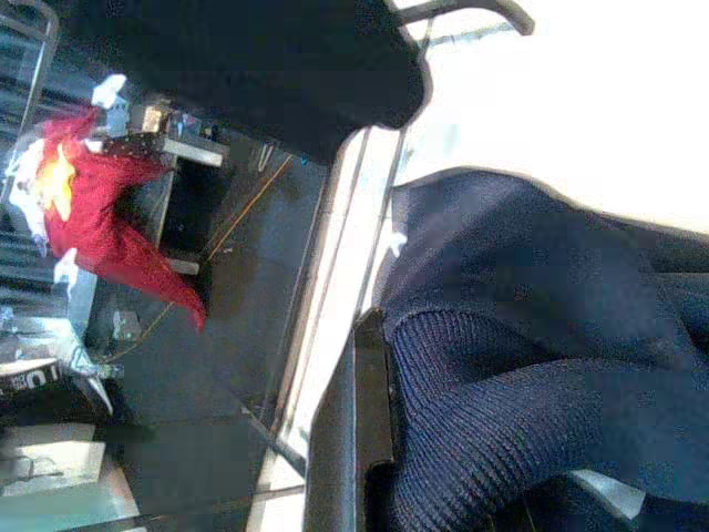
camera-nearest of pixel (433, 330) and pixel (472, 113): pixel (433, 330)
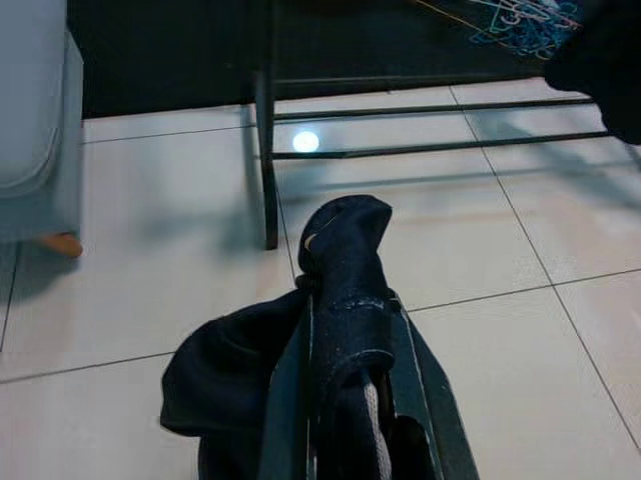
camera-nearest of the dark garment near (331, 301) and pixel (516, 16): dark garment near (331, 301)
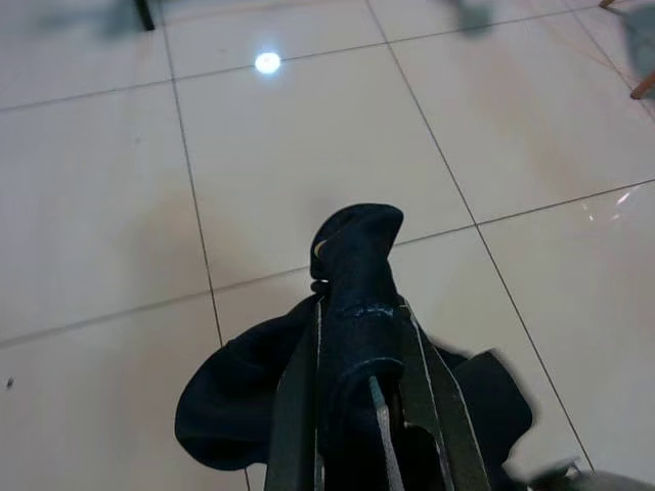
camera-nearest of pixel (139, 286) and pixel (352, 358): pixel (352, 358)
